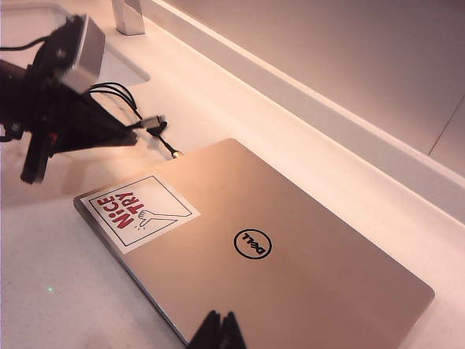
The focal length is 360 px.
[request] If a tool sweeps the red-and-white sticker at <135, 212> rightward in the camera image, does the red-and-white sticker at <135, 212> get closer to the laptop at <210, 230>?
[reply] yes
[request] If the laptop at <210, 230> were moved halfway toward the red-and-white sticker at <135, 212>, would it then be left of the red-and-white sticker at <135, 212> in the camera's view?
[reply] no
